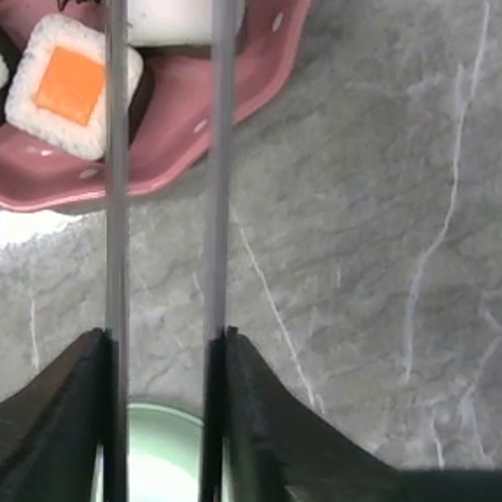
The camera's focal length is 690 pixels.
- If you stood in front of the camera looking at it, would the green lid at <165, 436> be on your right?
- Yes.
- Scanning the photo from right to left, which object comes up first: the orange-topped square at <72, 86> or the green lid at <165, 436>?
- The green lid.
